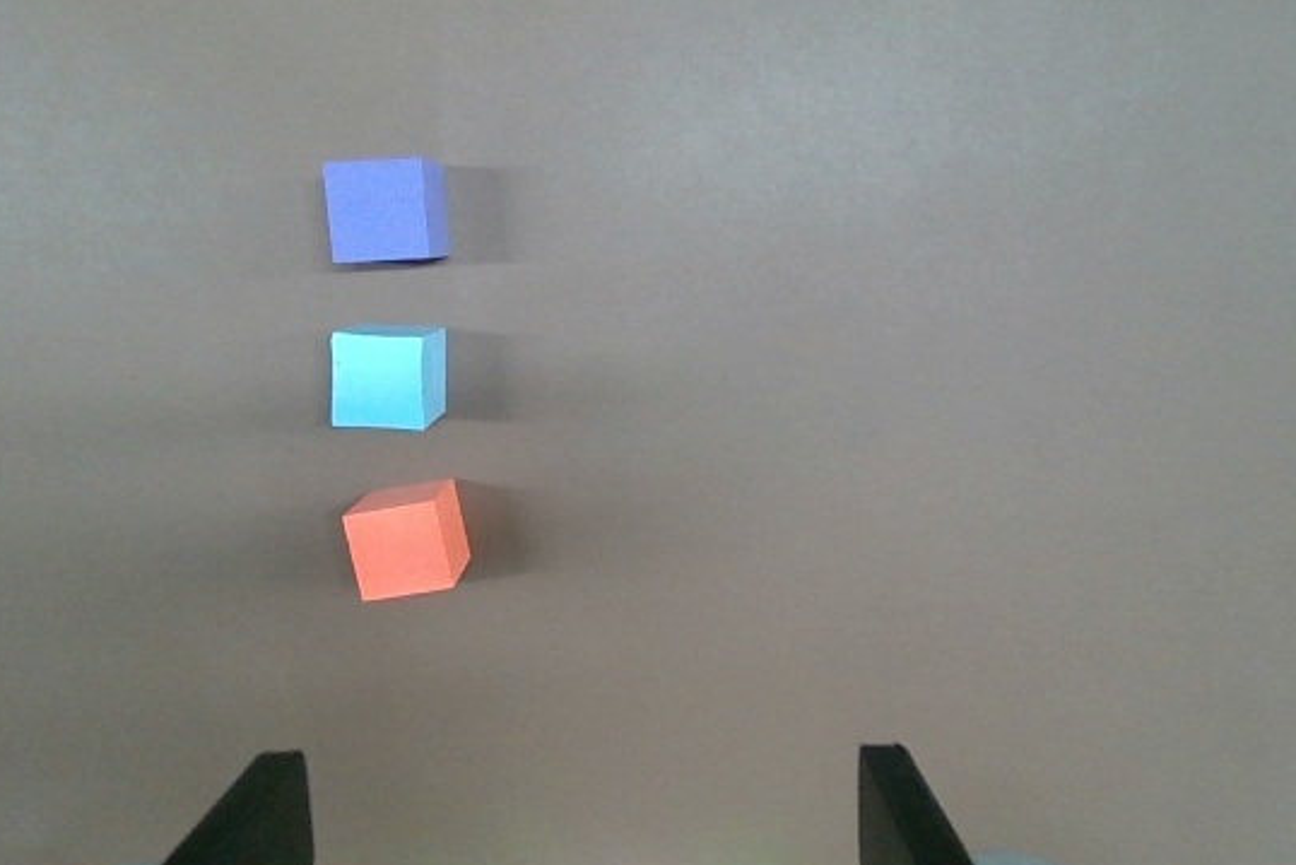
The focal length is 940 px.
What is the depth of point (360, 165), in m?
0.554
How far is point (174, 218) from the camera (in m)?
0.624
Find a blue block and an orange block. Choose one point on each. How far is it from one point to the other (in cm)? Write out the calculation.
Blue block: at (386, 369), depth: about 58.3 cm
Orange block: at (408, 540), depth: about 60.7 cm
Difference across the image: about 11.0 cm
Depth difference = 60.7 - 58.3 = 2.4 cm
Total distance = sqrt(difference across the image^2 + depth difference^2) = sqrt(11.0^2 + 2.4^2) = 11.3 cm
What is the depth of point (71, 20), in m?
0.598
